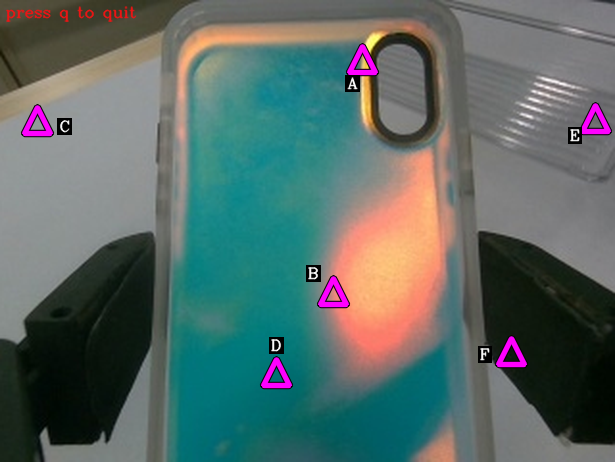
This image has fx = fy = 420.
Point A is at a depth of 0.091 m.
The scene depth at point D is 0.083 m.
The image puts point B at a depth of 0.086 m.
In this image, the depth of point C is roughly 0.310 m.
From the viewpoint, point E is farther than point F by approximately 0.192 m.
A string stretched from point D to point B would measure 0.020 m.
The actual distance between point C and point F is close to 0.355 m.
